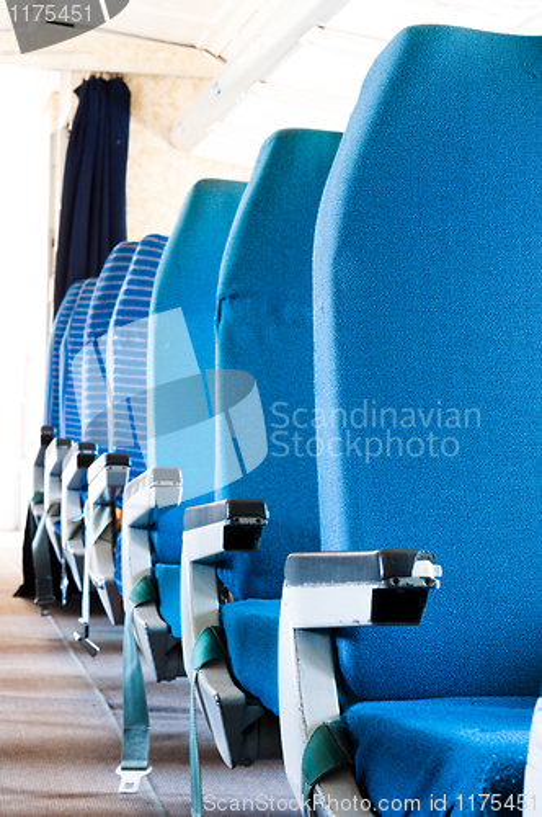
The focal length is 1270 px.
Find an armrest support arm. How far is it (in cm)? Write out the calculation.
Location: (312, 633)
Edge pixels: (286, 773), (377, 551)
Size in pixels = sqrt((377 - 286)**2 + (773 - 551)**2) = 240 px
Physical size ~ 25.8 cm
Distance = focal length * physical size / size in pixels = 1270 * 25.8 / 240 = 136.5 cm
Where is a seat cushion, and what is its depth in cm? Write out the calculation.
Location: (255, 646)
Edge pixels: (247, 598), (271, 711)
Size in pixels = sqrt((271 - 247)**2 + (711 - 598)**2) = 116 px
Physical size ~ 15.6 cm
Distance = focal length * physical size / size in pixels = 1270 * 15.6 / 116 = 170.8 cm
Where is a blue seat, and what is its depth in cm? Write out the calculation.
Location: (255, 440)
Edge pixels: (196, 808), (289, 131)
Size in pixels = sqrt((289 - 196)**2 + (808 - 131)**2) = 683 px
Physical size ~ 105.2 cm
Distance = focal length * physical size / size in pixels = 1270 * 105.2 / 683 = 195.6 cm
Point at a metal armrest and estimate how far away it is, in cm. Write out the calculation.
Location: (201, 611)
Edge pixels: (211, 504), (237, 765)
Size in pixels = sqrt((237 - 211)**2 + (765 - 504)**2) = 262 px
Physical size ~ 35.6 cm
Distance = focal length * physical size / size in pixels = 1270 * 35.6 / 262 = 172.6 cm
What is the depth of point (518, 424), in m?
1.542
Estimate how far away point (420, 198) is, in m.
1.554
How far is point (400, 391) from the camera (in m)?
1.521
